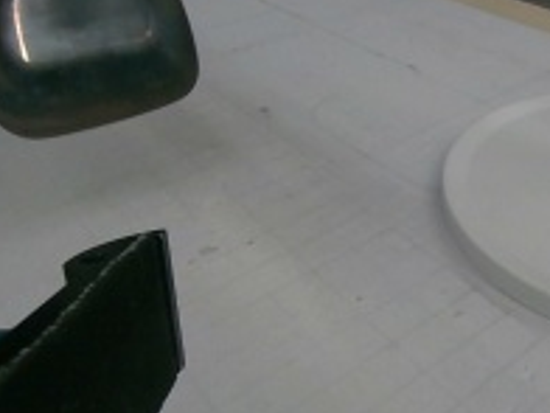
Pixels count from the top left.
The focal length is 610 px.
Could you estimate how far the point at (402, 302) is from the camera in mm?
262mm
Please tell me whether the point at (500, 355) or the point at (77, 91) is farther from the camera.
the point at (77, 91)
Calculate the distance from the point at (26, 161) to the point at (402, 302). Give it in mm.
261mm
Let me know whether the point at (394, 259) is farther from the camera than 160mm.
yep
